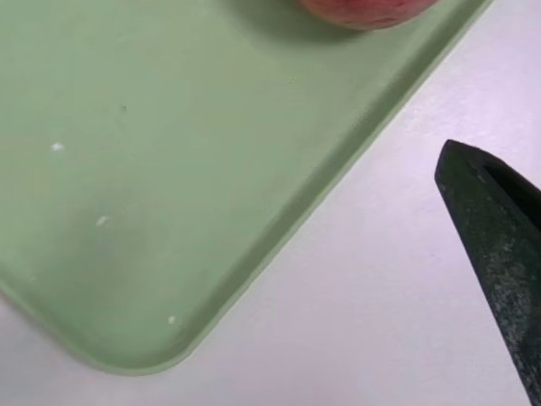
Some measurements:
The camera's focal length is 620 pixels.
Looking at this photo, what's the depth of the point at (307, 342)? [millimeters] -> 274 mm.
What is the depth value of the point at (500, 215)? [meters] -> Close to 0.108 m.
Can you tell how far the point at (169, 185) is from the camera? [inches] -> The camera is 10.2 in from the point at (169, 185).
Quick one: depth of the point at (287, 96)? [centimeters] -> Estimated at 26.8 cm.
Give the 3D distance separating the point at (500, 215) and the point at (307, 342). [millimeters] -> Best guess: 177 mm.
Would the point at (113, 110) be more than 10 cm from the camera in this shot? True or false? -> true
